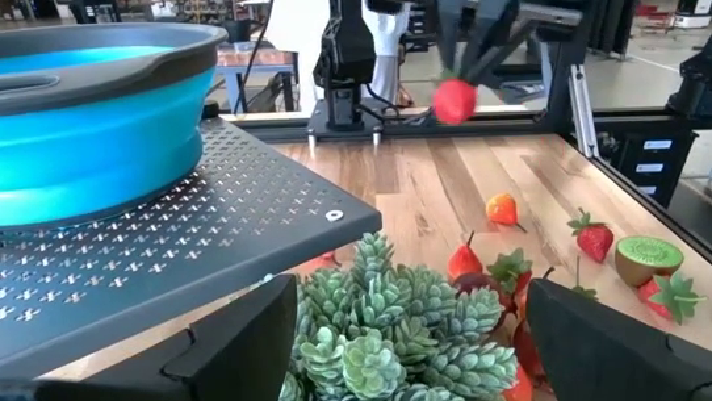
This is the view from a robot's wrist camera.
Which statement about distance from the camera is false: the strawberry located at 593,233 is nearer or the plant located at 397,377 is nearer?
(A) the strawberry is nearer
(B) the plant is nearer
(A)
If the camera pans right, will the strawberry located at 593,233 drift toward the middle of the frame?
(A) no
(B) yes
(B)
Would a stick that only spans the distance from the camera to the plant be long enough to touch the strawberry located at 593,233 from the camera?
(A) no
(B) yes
(A)
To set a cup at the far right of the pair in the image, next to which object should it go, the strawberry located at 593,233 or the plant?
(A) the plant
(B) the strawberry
(B)
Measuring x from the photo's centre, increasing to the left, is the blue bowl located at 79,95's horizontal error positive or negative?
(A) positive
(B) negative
(A)
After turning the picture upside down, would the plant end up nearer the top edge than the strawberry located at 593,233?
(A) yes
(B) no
(A)
